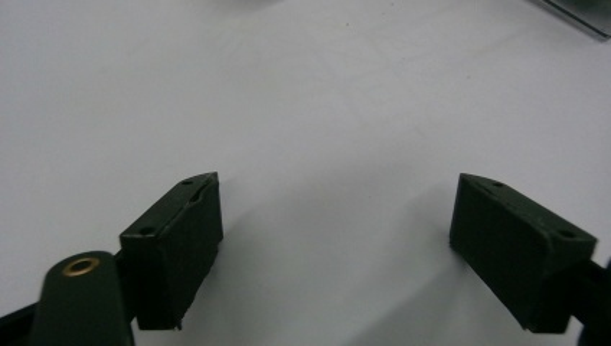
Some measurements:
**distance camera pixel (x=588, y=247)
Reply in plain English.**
From the look of it, pixel (x=588, y=247) is 0.065 m from the camera.

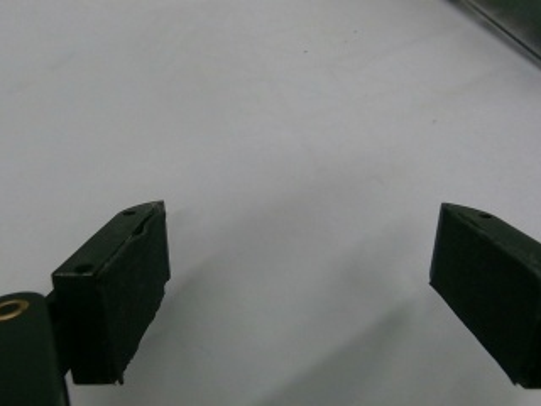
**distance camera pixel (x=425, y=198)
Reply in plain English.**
From the look of it, pixel (x=425, y=198) is 0.201 m from the camera.

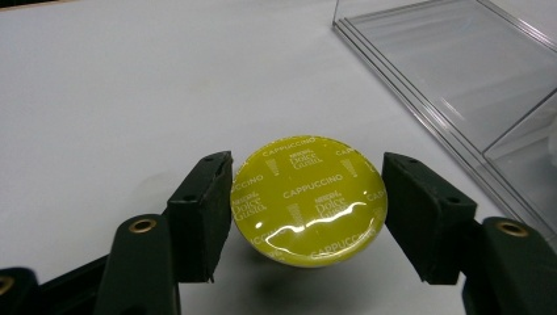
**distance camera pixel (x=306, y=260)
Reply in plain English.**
From the look of it, pixel (x=306, y=260) is 0.084 m from the camera.

